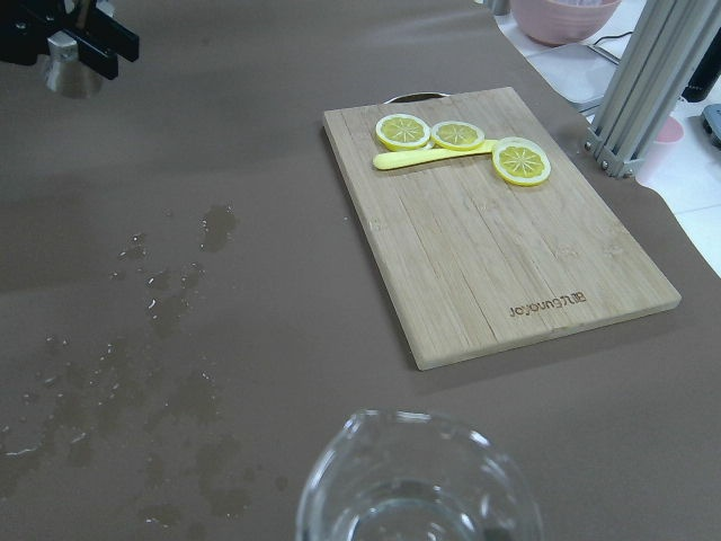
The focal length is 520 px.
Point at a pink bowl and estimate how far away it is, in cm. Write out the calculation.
Pixel: (554, 23)
Edge pixels: (517, 22), (605, 22)
Span in pixels = 605 − 517 = 88 px
Actual span ≈ 14.4 cm
Depth = focal length × actual span / span in pixels = 520 × 14.4 / 88 = 85.1 cm
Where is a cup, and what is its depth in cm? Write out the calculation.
Pixel: (401, 476)
Edge pixels: (309, 475), (522, 475)
Span in pixels = 522 − 309 = 213 px
Actual span ≈ 14.7 cm
Depth = focal length × actual span / span in pixels = 520 × 14.7 / 213 = 35.9 cm
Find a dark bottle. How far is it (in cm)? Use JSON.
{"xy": [704, 78], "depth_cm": 82.2}
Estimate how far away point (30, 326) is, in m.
0.418
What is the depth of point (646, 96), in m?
0.492
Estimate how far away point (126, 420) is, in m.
0.373
